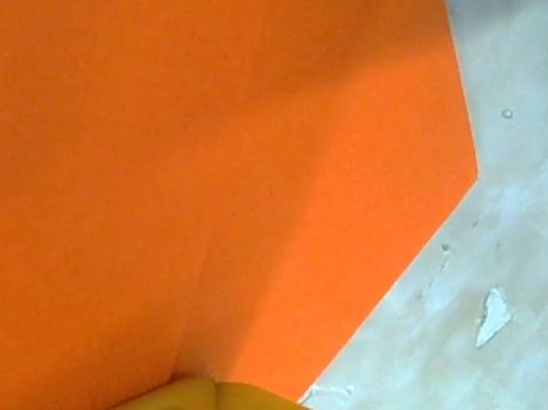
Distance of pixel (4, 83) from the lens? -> 6.5 cm
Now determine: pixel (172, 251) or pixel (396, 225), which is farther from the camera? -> pixel (396, 225)
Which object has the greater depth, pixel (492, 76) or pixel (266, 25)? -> pixel (492, 76)
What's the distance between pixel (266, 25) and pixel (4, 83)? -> 3.6 cm
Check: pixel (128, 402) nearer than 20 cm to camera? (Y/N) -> Y
